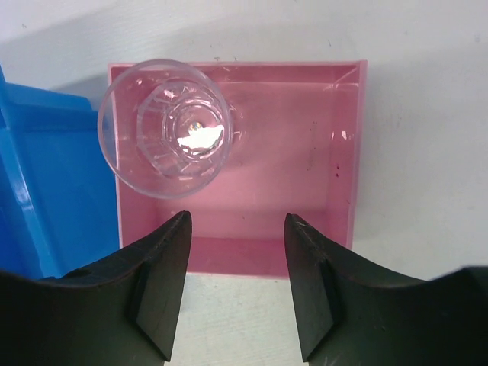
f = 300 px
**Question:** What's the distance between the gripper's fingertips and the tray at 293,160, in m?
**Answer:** Around 0.134 meters, I'd say.

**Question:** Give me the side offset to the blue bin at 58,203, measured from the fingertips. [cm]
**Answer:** Roughly 12.2 centimeters to the left.

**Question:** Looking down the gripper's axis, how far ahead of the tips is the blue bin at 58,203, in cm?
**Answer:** Close to 3.7 centimeters.

